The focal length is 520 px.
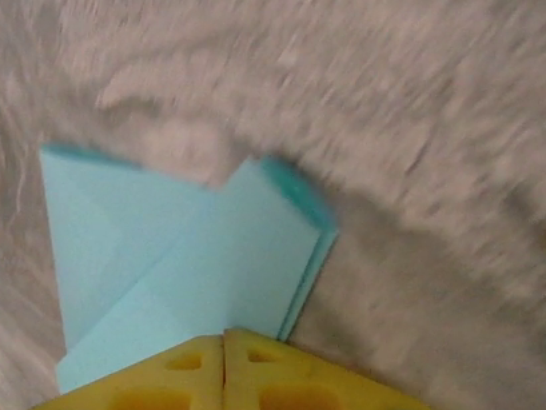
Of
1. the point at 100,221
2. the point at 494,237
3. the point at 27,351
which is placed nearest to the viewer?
the point at 494,237

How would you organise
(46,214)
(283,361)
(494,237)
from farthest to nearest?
(46,214) > (283,361) > (494,237)

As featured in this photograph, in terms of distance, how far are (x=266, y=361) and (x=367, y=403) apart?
0.02 m

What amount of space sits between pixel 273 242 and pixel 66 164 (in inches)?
2.58

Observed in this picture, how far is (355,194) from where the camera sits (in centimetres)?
7.2

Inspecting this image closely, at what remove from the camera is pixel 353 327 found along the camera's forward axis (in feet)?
0.26

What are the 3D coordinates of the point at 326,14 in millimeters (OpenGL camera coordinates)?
(7, 25, -66)

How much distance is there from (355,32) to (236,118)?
0.03 m

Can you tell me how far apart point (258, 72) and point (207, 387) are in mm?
45

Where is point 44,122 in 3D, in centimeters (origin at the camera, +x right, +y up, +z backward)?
(-5.7, 2.1, -12.5)

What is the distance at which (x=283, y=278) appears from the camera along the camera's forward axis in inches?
3.28

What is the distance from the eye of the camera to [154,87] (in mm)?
93

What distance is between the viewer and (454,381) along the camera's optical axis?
0.07 m

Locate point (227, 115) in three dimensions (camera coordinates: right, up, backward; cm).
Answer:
(-0.7, 1.4, -8.3)

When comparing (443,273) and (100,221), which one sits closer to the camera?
(443,273)

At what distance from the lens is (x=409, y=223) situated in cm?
6.8

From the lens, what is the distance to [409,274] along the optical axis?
0.230 feet

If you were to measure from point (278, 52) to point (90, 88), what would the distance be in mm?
53

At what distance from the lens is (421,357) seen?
73 millimetres

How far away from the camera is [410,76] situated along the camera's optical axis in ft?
0.20

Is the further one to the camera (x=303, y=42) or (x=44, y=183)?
(x=44, y=183)

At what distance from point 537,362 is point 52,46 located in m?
0.11

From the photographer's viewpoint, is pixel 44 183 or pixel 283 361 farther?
pixel 44 183
